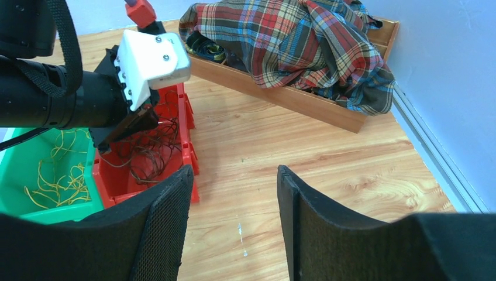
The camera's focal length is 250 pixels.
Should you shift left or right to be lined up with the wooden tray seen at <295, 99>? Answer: Easy: right.
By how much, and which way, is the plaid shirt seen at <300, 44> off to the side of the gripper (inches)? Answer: It comes to 3.2 inches right.
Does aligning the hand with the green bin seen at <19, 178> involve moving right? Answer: No
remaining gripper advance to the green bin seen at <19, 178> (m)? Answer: 0.092 meters more.
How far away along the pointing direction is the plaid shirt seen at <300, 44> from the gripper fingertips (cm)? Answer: The plaid shirt seen at <300, 44> is 24.7 centimeters ahead.
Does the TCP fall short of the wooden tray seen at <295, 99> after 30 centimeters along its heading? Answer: No
